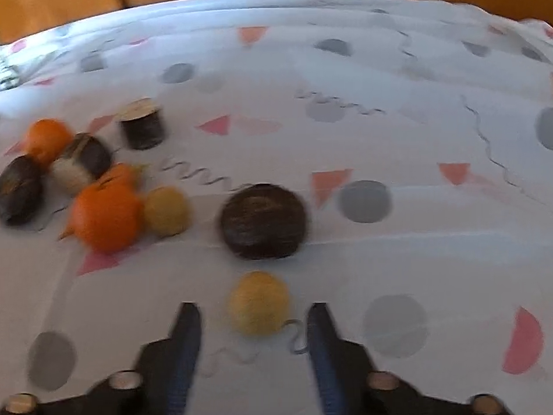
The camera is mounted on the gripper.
Operator: Estimate the distance from the camera to the table at (465, 219). Report lengths in centimetres.
Robot: 17.6 cm.
Operator: How wide is the yellow fruit at (259, 301) where the fingers would close on it, in centimetres?
Robot: 2.6 cm.
